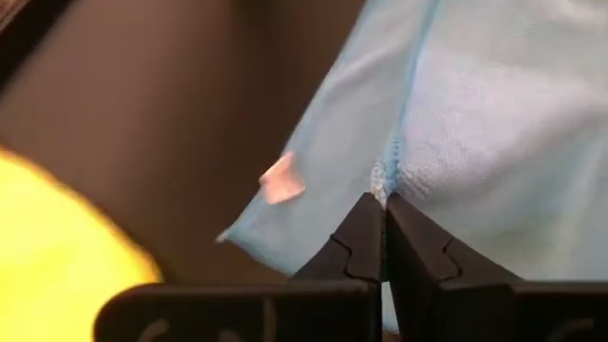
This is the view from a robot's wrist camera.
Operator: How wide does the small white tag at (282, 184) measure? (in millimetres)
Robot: Around 22 millimetres, I'd say.
